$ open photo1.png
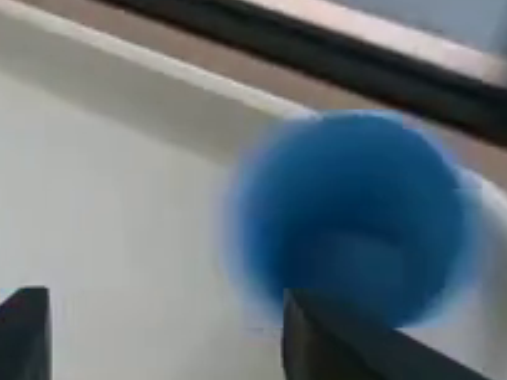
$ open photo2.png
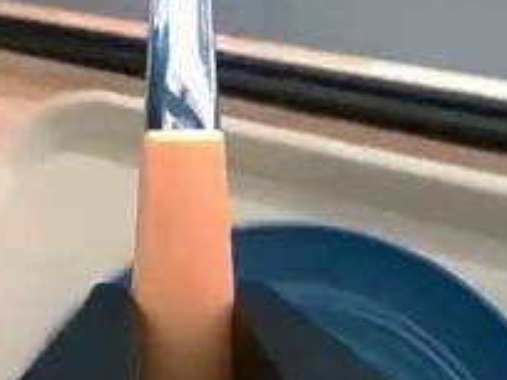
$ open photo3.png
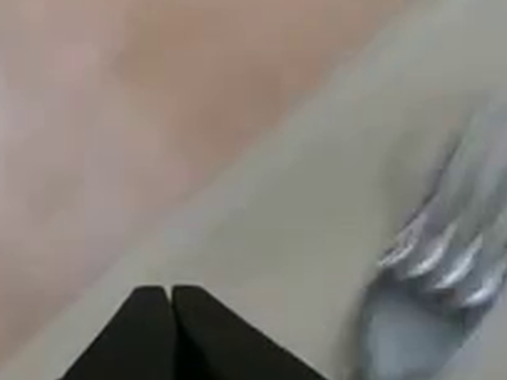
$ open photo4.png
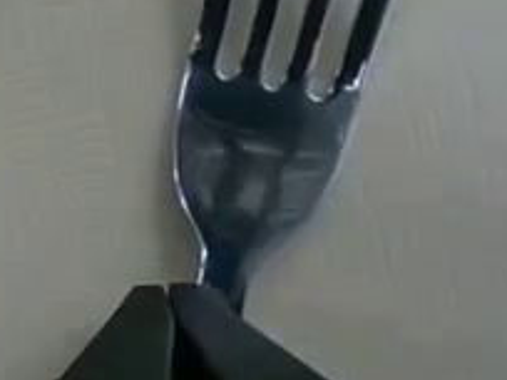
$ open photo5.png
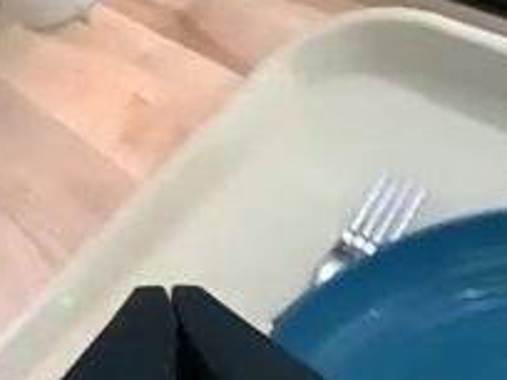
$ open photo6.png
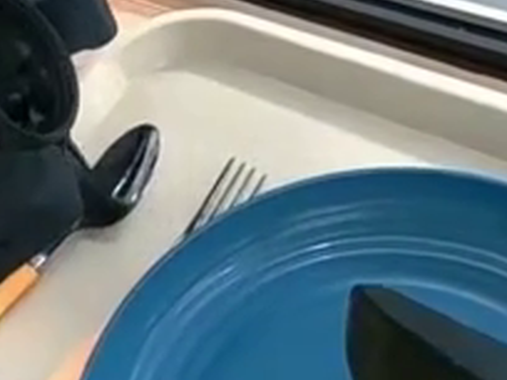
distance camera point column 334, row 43 43.1 cm
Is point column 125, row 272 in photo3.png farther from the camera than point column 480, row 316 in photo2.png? nope
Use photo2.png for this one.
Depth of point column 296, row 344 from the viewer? 8.7 cm
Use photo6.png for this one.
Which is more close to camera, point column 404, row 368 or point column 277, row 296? point column 404, row 368
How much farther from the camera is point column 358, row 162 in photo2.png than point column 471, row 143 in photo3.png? 21.4 cm
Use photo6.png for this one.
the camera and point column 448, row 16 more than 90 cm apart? nope
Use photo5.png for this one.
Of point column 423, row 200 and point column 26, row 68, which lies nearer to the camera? point column 423, row 200
